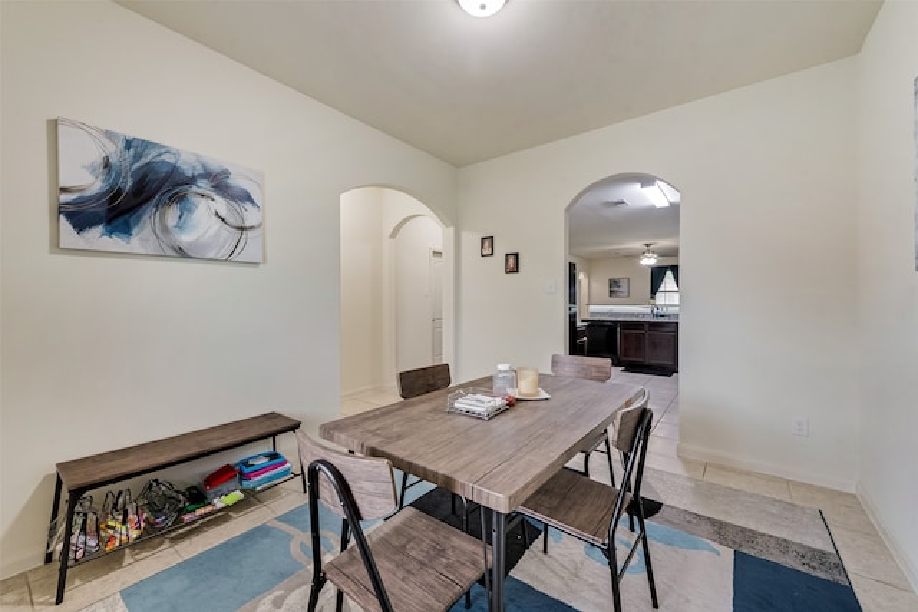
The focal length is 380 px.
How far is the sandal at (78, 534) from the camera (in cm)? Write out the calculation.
Endpoints: (78, 511), (73, 562)
Actual size ≈ 21.7 cm
Size in the image = √((78 − 73)² + (562 − 511)²) = 51 px
Distance from the camera = focal length × actual size ÷ size in the image = 380 × 21.7 ÷ 51 = 161.7 cm
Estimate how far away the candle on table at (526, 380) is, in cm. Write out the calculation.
Endpoints: (527, 367), (527, 397)
Actual size ≈ 14.0 cm
Size in the image = 397 − 367 = 30 px
Distance from the camera = focal length × actual size ÷ size in the image = 380 × 14.0 ÷ 30 = 177.3 cm
